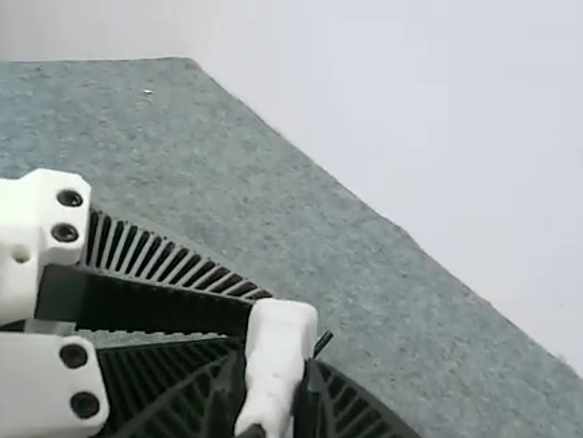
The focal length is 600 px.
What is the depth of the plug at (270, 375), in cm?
11.8
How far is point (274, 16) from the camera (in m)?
0.642
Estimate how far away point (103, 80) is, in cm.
64.0
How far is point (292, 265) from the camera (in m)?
0.498
